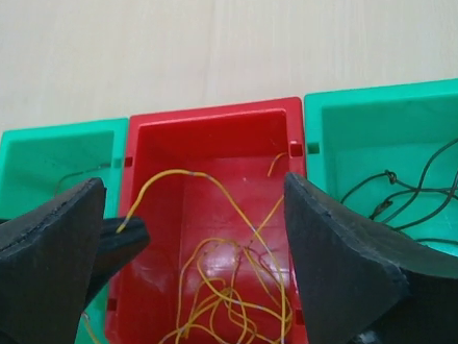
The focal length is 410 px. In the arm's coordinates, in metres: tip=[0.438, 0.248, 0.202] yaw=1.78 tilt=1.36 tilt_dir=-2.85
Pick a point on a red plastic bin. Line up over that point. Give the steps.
Red plastic bin: pixel (231, 143)
Where the gripper would land: (292, 261)
Error right in the image ≈ -0.028 m
Error up in the image ≈ 0.081 m
Image right, in the arm's axes = (cos(yaw), sin(yaw)) = (cos(1.78), sin(1.78)) = (-0.208, 0.978)
Image up, in the arm's axes = (-sin(yaw), cos(yaw)) = (-0.978, -0.208)
Move = error right × image right + error up × image up = -0.028 × (-0.208, 0.978) + 0.081 × (-0.978, -0.208) = (-0.073, -0.044) m
Goal = tip + move = (0.438, 0.248) + (-0.073, -0.044) = (0.365, 0.204) m
Distance to move = √((-0.073)² + (-0.044)²) = 0.085 m
Lined up already (within 0.02 m)? 0.085 ≥ 0.02, so no
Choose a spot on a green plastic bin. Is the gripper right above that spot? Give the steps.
Green plastic bin: pixel (36, 158)
Where the gripper would land: (292, 261)
Error right in the image ≈ -0.195 m
Error up in the image ≈ 0.089 m
Image right, in the arm's axes = (cos(yaw), sin(yaw)) = (cos(1.78), sin(1.78)) = (-0.208, 0.978)
Image up, in the arm's axes = (-sin(yaw), cos(yaw)) = (-0.978, -0.208)
Move = error right × image right + error up × image up = -0.195 × (-0.208, 0.978) + 0.089 × (-0.978, -0.208) = (-0.046, -0.209) m
Goal = tip + move = (0.438, 0.248) + (-0.046, -0.209) = (0.392, 0.039) m
Distance to move = √((-0.046)² + (-0.209)²) = 0.214 m
Lined up (within 0.02 m)? 0.214 ≥ 0.02, so no
